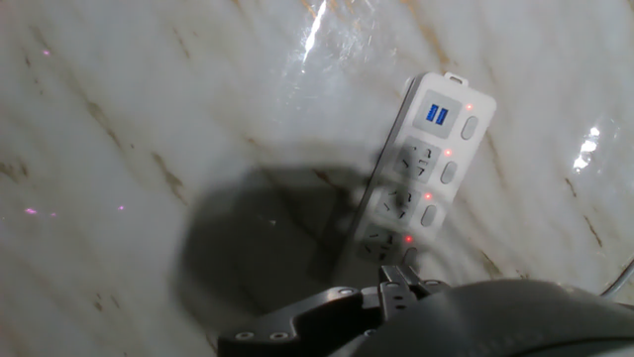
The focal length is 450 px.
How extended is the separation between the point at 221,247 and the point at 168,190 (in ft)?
0.23

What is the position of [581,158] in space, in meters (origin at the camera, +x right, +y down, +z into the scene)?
(0.246, -0.021, 0.428)

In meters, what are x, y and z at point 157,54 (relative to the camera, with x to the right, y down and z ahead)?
(-0.145, -0.110, 0.392)

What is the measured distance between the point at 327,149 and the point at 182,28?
0.16 m

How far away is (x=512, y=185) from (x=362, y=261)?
16.3cm

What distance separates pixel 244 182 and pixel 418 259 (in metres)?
0.17

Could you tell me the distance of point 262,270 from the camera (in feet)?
1.42

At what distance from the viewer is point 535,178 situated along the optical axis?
0.43 metres

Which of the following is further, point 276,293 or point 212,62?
point 276,293

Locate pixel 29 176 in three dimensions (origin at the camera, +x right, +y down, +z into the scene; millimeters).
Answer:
(-265, -4, 405)

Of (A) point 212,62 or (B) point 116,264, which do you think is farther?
(B) point 116,264

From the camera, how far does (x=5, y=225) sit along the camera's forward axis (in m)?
0.41

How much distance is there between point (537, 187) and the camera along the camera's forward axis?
43.2 centimetres

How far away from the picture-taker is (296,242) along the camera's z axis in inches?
16.90

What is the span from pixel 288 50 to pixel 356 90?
70 millimetres

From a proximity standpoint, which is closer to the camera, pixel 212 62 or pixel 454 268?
pixel 212 62

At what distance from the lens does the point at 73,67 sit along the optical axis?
39.0 centimetres

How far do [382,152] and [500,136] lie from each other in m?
0.11

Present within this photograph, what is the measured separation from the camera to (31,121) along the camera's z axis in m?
0.40

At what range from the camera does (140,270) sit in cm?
42.6

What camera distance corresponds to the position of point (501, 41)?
404 mm
